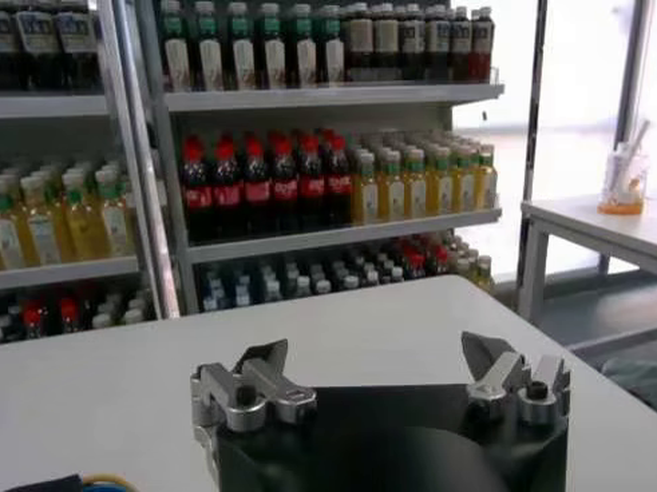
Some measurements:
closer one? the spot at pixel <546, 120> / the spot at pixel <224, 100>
The spot at pixel <224, 100>.
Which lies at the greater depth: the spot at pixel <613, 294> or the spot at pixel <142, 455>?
The spot at pixel <613, 294>.
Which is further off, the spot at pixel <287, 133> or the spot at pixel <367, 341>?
The spot at pixel <287, 133>.
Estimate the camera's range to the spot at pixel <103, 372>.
496 millimetres.
